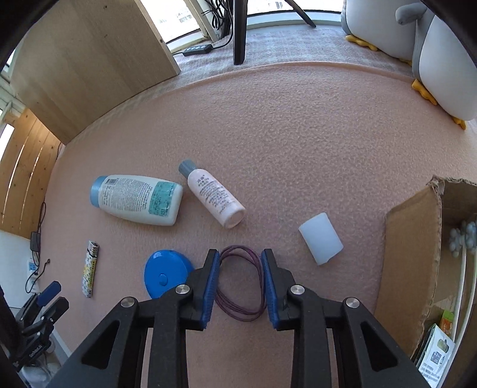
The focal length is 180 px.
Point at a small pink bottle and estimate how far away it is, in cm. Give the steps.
Location: (215, 196)
Endpoints: (200, 202), (220, 183)
Apparent size = √((220 − 200)² + (202 − 183)²) = 28 px
Actual size ≈ 2.1 cm
Distance = focal length × actual size / apparent size = 180 × 2.1 / 28 = 13.5 cm
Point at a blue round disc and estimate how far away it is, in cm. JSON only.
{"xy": [166, 273], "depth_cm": 13.3}
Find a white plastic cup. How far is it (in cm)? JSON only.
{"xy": [320, 241], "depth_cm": 10.8}
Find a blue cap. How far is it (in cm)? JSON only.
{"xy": [95, 191], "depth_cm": 17.5}
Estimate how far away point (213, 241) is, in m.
0.143
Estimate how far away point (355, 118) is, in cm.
13.1
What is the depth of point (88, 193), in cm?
23.5
